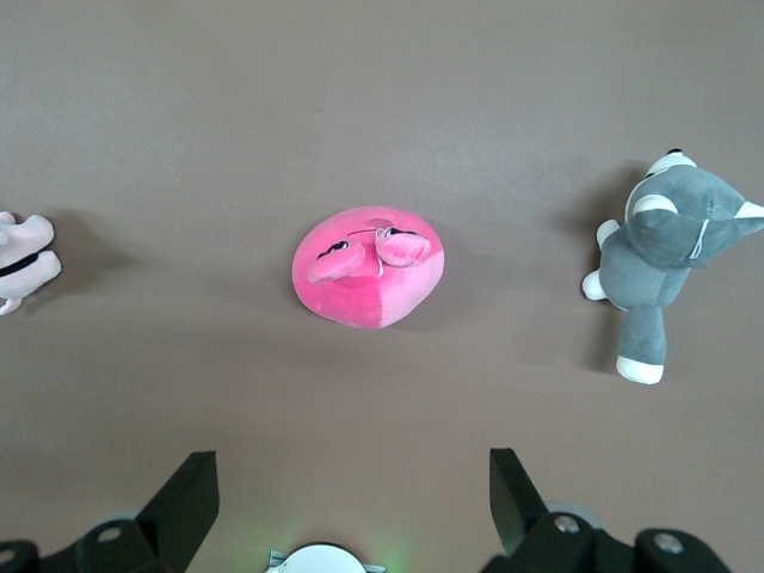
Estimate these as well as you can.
in my own camera frame should I move up or down so I'm pointing straight at the pink toy at (367, 265)
Answer:
Up
By how much should the gripper move forward to bring its tips level with the pink toy at (367, 265)? A rough figure will do. Say it as you would aloud.
Answer:
Thirty-three centimetres
